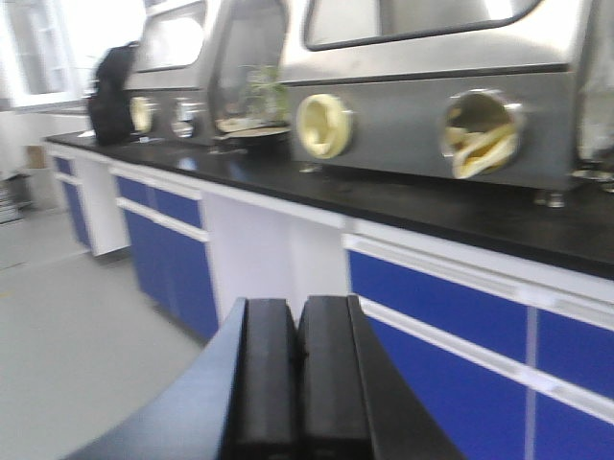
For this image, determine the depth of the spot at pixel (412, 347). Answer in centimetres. About 88.1 centimetres from the camera.
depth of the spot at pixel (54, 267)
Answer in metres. Maybe 2.855 metres.
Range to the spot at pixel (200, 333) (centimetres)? Roughly 178.9 centimetres from the viewpoint.
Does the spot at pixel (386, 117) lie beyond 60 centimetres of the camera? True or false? true
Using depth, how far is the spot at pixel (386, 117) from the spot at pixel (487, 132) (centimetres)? About 22.1 centimetres, straight-line.
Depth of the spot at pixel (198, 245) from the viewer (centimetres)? About 159.9 centimetres from the camera.
